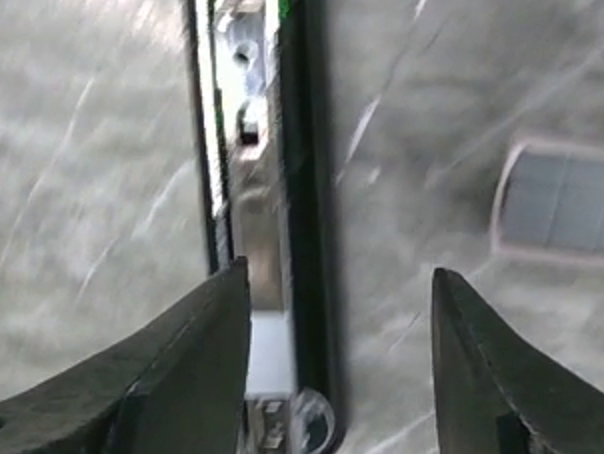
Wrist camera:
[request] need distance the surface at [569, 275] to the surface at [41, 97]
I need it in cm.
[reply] 14.5 cm
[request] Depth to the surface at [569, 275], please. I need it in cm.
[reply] 21.1 cm
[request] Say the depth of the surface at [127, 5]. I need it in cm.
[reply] 18.8 cm
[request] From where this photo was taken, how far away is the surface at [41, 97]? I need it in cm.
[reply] 20.1 cm
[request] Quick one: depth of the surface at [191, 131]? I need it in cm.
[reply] 20.2 cm
